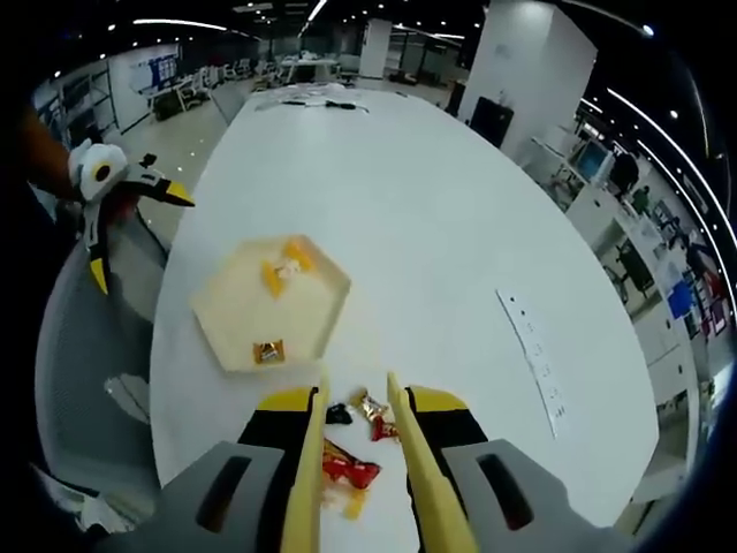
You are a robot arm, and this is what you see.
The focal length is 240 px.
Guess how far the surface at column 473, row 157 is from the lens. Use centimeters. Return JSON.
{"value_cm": 76.9}

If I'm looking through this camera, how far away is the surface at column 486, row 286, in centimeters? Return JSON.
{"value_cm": 40.0}

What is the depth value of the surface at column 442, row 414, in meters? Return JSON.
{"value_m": 0.076}

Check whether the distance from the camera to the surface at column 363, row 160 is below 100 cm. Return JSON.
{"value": true}

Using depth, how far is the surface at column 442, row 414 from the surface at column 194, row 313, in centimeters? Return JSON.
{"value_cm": 35.3}

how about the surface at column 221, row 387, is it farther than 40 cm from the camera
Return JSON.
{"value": false}

